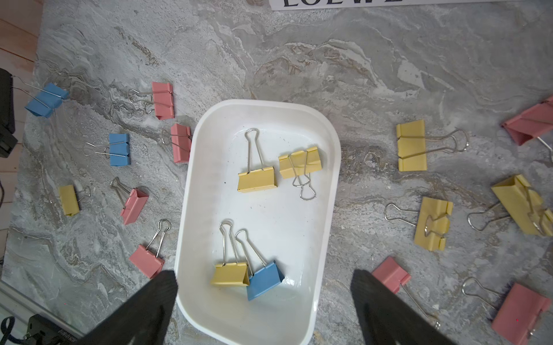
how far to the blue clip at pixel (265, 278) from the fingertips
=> I estimate 17.5 centimeters.
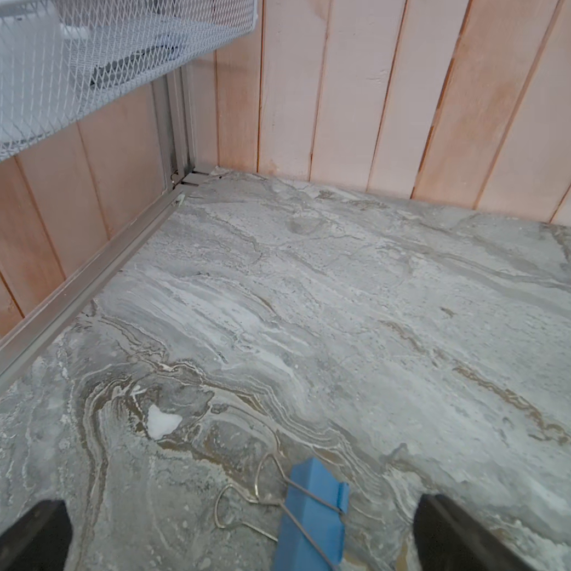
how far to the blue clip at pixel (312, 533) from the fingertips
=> I estimate 8.3 centimeters.
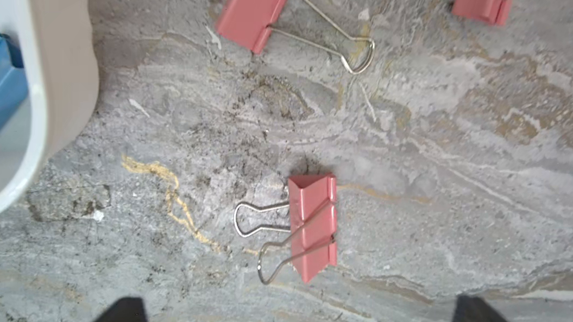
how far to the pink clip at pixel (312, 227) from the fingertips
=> I estimate 10.5 centimeters.
